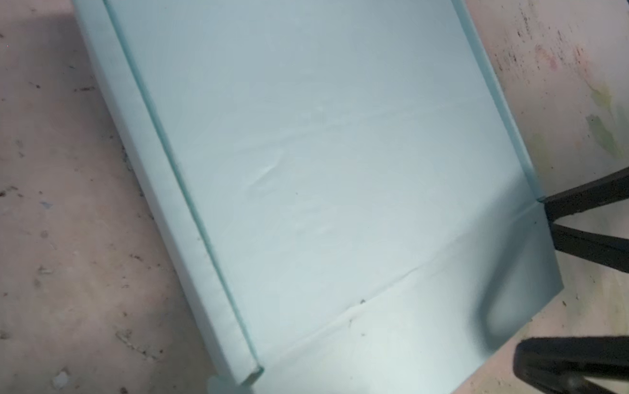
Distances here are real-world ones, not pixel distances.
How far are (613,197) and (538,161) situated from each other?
0.10 metres

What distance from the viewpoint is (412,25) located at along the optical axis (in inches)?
5.91

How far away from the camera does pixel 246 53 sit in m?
0.11

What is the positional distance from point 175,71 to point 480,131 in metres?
0.12

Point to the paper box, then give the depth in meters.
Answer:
(339,143), 0.113 meters

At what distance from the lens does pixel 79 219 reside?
107mm

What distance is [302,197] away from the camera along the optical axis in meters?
0.10

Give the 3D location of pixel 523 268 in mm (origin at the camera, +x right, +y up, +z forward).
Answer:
(91, -30, 137)

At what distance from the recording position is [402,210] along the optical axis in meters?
0.12

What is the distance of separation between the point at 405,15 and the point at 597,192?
0.365ft

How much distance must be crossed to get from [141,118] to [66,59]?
62mm

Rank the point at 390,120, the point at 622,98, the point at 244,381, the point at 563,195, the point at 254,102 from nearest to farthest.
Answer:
the point at 244,381
the point at 254,102
the point at 390,120
the point at 563,195
the point at 622,98

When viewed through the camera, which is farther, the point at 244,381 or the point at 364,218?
the point at 364,218

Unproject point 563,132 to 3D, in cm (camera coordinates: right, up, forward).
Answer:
(19.6, 4.5, 26.8)

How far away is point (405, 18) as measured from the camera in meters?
0.15

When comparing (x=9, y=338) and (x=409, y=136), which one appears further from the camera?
(x=409, y=136)

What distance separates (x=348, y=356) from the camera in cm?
8.9

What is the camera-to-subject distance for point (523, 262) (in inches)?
5.44
